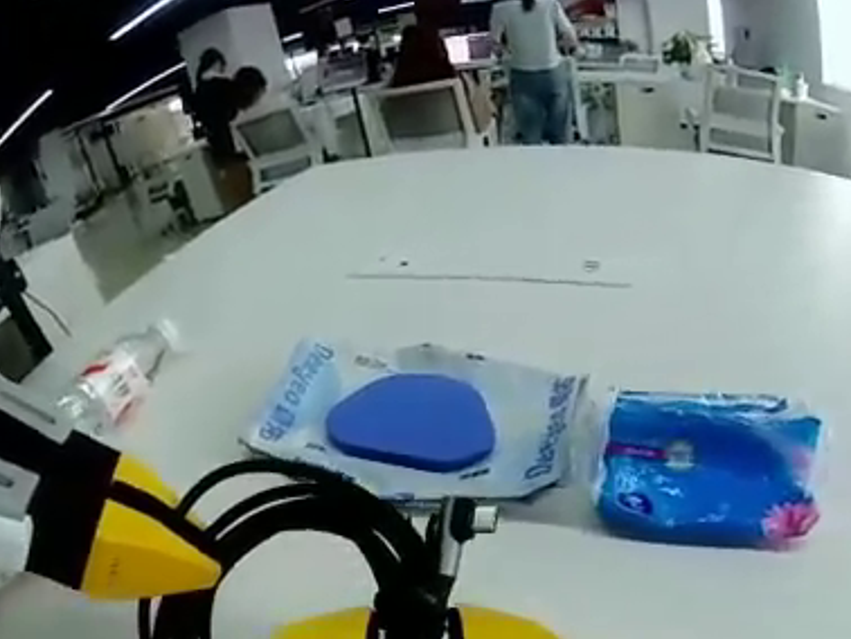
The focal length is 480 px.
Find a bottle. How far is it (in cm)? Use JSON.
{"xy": [111, 388], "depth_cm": 36.8}
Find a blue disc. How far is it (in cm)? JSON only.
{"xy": [419, 421], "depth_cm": 29.5}
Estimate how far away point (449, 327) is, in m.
0.390
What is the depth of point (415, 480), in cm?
27.0
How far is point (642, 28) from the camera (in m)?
3.785
